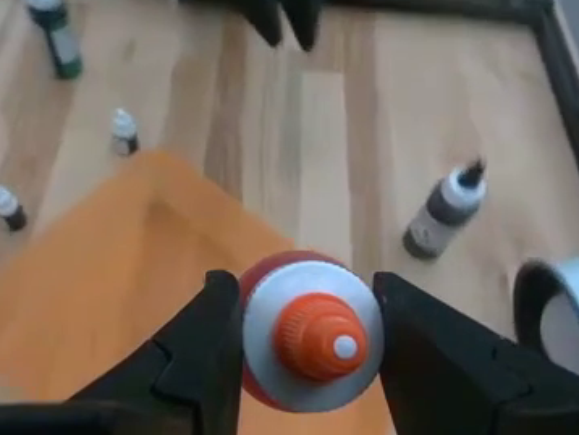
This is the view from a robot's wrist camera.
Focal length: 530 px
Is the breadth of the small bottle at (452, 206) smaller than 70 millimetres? Yes.
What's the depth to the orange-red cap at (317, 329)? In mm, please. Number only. 86
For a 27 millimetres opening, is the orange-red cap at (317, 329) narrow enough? Yes.
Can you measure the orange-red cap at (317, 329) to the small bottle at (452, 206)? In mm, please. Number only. 319
